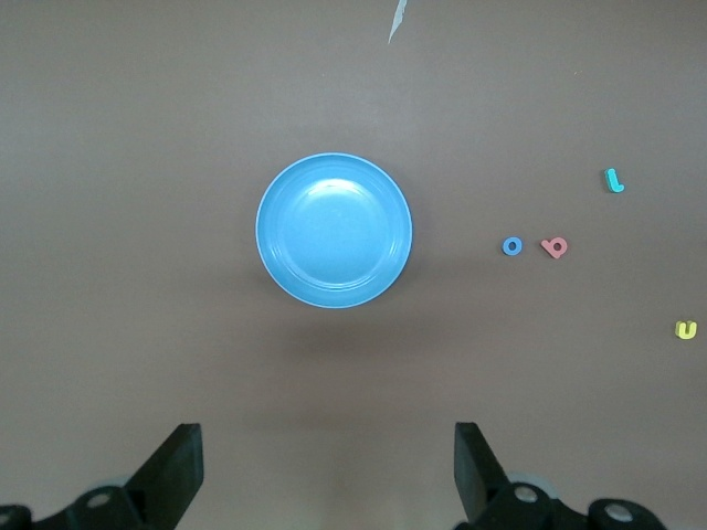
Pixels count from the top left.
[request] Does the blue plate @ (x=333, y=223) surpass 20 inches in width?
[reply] No
